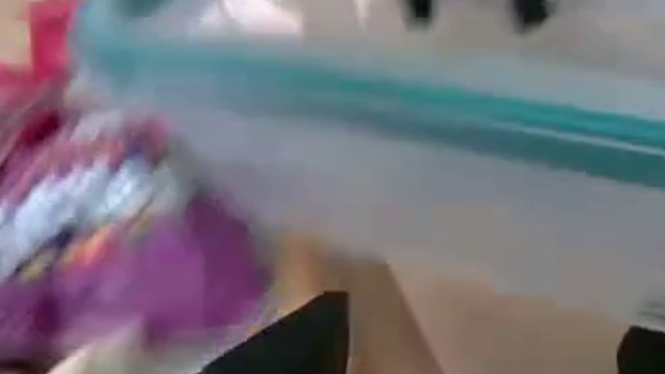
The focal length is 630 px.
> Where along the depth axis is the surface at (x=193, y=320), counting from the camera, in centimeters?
approximately 15.0 centimeters
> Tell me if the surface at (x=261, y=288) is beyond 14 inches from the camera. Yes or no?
no
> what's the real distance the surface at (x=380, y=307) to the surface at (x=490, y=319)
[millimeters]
approximately 26 millimeters
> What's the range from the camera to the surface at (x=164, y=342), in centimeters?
approximately 14.9 centimeters
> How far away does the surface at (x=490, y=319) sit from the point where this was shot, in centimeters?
approximately 13.2 centimeters
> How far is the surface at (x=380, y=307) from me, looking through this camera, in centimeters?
approximately 14.3 centimeters
